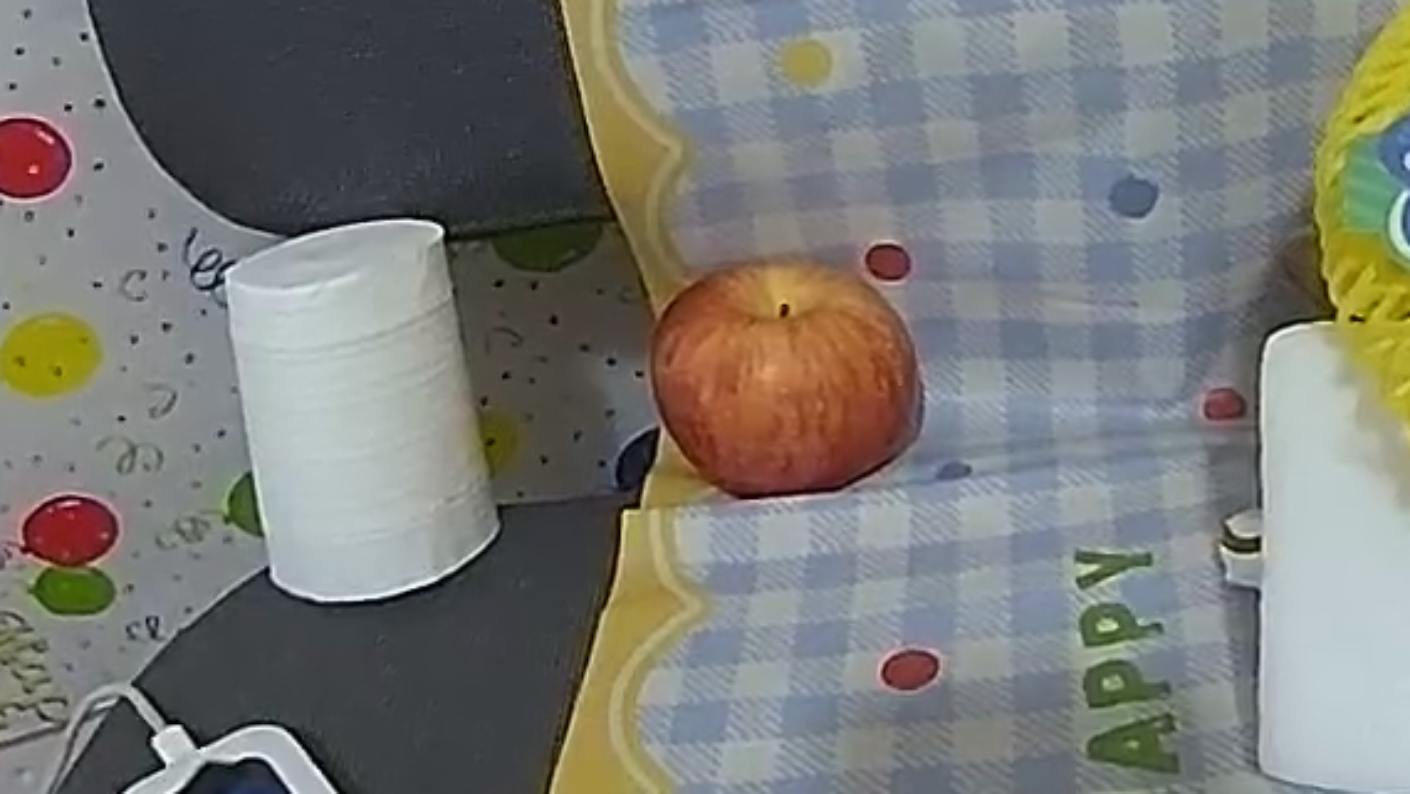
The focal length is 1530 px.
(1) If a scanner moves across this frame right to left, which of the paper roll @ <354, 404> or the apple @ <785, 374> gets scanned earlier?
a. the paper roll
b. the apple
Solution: b. the apple
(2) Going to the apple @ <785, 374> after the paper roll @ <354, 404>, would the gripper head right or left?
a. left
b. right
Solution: b. right
